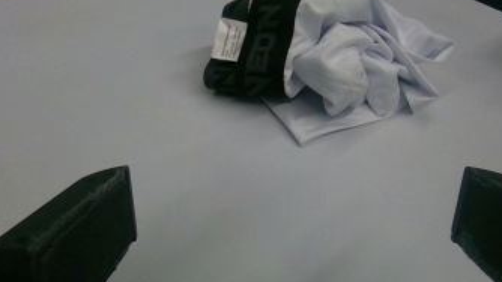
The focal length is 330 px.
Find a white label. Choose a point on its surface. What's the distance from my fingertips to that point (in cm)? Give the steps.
Where the fingertips would meet: pixel (292, 177), depth ≈ 11.4 cm
White label: pixel (232, 29), depth ≈ 23.4 cm
Forward = object depth - fingertip depth = 23.4 - 11.4 = 12.0 cm
Right of the fingertips ≈ -3.3 cm
Down from the fingertips ≈ -9.9 cm
Distance = √(forward² + right² + down²) = √(12.0² + (-3.3)² + (-9.9)²) = 15.9 cm
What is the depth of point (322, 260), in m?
0.17
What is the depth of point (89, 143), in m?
0.20
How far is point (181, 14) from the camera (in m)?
0.34
